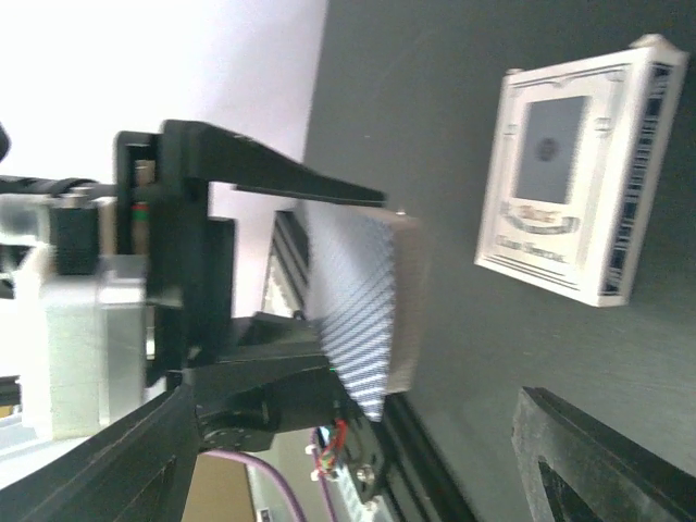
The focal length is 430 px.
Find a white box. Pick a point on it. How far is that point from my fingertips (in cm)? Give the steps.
Where the fingertips would meet: at (355, 410), depth ≈ 9.6 cm
White box: at (583, 125), depth ≈ 15.6 cm
Forward = object depth - fingertip depth = 15.6 - 9.6 = 6.0 cm
Right of the fingertips ≈ 8.6 cm
Down from the fingertips ≈ -8.4 cm
Distance = √(forward² + right² + down²) = √(6.0² + 8.6² + (-8.4)²) = 13.4 cm
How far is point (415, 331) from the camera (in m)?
0.13
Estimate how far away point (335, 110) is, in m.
0.43
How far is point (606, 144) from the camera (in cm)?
14.9
